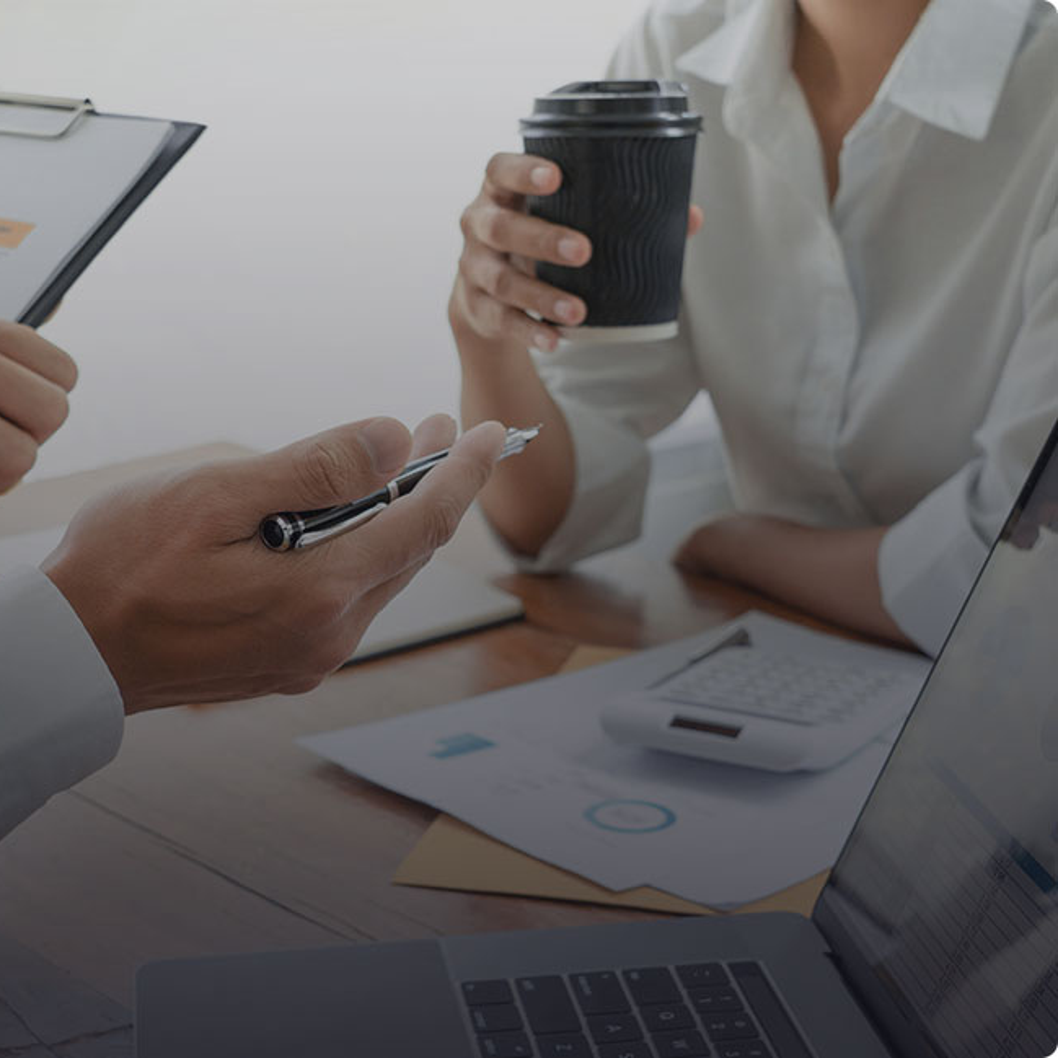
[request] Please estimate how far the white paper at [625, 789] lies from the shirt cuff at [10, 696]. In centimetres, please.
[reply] 31.9
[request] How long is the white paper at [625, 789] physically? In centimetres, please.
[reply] 27.3
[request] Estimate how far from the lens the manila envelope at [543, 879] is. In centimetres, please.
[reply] 92.9
